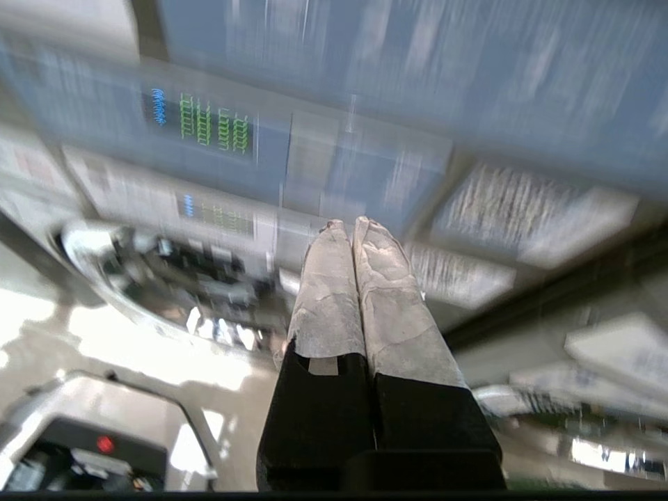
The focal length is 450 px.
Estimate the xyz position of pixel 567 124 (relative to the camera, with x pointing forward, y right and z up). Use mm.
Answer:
(228, 115, 62)

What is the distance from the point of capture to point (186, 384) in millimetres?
1196

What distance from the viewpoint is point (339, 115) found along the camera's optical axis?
0.817 feet

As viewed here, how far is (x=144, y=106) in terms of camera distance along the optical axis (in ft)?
0.913

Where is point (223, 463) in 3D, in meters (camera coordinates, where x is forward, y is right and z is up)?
(1.142, -0.282, -0.543)

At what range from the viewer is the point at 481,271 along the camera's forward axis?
1.363ft

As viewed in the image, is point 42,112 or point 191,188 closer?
point 42,112

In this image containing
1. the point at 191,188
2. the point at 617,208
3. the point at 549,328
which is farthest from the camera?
the point at 549,328

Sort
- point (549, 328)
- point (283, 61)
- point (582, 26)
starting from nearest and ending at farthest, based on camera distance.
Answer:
point (582, 26) → point (283, 61) → point (549, 328)

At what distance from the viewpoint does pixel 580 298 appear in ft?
1.438

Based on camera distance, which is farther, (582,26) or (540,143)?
(540,143)

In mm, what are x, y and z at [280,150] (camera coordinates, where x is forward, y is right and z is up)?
(291, -34, 64)

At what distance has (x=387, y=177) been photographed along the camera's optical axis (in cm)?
29.7

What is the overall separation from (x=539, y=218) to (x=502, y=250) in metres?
0.058

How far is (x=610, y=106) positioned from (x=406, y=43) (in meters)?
0.099

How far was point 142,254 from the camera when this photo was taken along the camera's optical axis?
0.652 meters

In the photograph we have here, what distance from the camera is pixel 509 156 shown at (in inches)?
10.20

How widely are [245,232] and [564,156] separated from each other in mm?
283

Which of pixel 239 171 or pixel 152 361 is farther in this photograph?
pixel 152 361

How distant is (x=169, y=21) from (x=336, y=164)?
4.94 inches

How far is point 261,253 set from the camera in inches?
19.21

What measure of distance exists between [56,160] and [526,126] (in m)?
0.369

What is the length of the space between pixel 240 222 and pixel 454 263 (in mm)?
197
